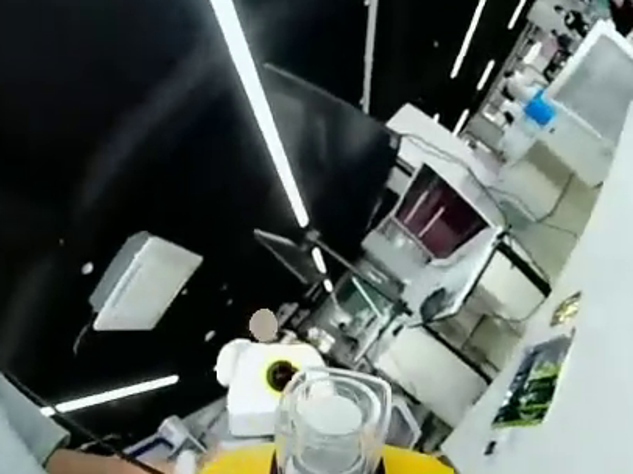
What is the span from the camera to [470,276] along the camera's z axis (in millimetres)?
655

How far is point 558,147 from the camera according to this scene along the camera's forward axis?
2.307m

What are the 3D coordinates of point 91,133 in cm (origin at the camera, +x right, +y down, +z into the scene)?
(-145.8, -75.7, 173.1)

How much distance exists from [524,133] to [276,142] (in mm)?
2385

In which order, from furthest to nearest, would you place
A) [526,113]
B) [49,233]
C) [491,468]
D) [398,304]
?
[526,113]
[49,233]
[398,304]
[491,468]

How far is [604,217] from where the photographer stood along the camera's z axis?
18.42 inches

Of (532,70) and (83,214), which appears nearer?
(83,214)

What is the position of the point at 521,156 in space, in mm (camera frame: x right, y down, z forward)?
(2099, -936, 2912)

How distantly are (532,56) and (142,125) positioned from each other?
6.041 meters

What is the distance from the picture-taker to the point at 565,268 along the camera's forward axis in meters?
0.507

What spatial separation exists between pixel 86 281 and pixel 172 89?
5.827 ft

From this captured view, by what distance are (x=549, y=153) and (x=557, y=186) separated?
399 mm

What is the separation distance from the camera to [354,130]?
27.35 inches

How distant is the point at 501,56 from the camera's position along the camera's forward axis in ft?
15.835

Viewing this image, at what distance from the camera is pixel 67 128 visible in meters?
1.566

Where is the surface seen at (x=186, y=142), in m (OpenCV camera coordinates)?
(-1.026, -0.788, 2.430)

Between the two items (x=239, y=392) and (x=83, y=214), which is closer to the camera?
(x=239, y=392)

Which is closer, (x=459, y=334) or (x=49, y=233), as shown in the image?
(x=49, y=233)

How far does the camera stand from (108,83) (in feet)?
5.248

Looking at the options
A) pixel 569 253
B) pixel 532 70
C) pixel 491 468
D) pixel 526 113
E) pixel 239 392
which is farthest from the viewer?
pixel 532 70

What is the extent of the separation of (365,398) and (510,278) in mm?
2102

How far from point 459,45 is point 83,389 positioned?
24.522 ft

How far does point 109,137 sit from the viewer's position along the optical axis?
187.1 centimetres
